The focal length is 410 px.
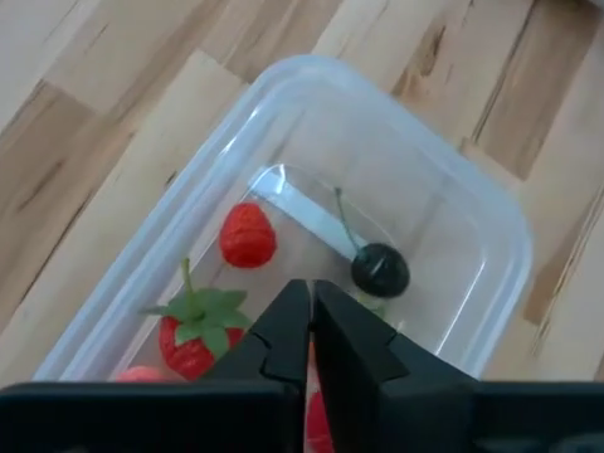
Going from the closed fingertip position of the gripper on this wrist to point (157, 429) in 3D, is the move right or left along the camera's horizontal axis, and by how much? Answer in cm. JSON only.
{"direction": "left", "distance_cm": 1.7}

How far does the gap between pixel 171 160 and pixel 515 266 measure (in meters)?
0.14

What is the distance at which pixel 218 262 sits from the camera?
0.581 ft

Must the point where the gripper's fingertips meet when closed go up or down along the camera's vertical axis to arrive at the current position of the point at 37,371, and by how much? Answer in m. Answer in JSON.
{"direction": "down", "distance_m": 0.038}

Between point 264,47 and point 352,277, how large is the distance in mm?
115

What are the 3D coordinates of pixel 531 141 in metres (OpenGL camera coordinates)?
(0.125, 0.046, -0.229)

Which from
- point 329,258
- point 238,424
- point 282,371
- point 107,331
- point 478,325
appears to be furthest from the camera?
point 478,325

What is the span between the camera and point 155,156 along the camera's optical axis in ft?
0.57

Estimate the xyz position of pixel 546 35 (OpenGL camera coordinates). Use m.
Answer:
(0.139, 0.108, -0.238)

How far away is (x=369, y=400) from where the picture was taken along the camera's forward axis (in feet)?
0.20

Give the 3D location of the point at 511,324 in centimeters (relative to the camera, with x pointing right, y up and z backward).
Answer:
(10.8, -5.1, -21.6)

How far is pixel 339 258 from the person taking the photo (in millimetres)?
193

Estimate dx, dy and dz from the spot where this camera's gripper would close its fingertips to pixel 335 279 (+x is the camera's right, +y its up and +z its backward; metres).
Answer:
(0.011, -0.005, -0.081)

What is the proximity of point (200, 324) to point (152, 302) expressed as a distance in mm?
38

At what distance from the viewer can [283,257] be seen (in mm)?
185

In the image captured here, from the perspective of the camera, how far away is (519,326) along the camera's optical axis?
217 mm

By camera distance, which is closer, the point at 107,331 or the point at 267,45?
the point at 107,331

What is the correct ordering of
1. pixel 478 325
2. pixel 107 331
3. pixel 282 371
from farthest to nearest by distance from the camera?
pixel 478 325, pixel 107 331, pixel 282 371

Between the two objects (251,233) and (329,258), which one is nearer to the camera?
(251,233)

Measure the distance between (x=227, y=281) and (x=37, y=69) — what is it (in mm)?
120

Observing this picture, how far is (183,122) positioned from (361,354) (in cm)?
14.5

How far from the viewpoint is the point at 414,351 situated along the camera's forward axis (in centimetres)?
6.8

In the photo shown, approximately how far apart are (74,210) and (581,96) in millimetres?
275

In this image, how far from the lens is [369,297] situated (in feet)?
0.64

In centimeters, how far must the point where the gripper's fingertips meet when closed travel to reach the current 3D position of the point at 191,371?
6.5

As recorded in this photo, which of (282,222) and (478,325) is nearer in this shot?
(282,222)

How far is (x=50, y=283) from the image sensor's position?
6.28 inches
